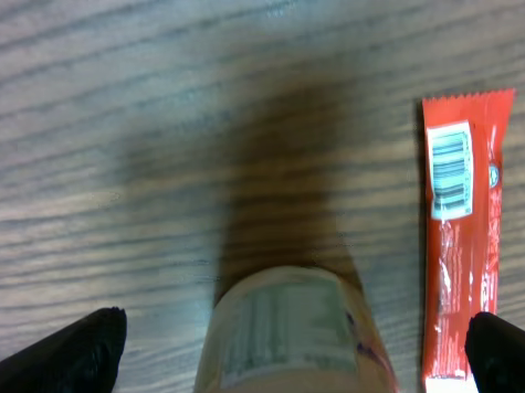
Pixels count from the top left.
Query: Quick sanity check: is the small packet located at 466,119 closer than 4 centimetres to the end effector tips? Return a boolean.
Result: False
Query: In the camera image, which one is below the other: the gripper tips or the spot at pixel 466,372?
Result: The spot at pixel 466,372
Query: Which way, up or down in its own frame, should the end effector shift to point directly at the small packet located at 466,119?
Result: Up
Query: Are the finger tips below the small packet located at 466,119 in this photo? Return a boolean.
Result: True
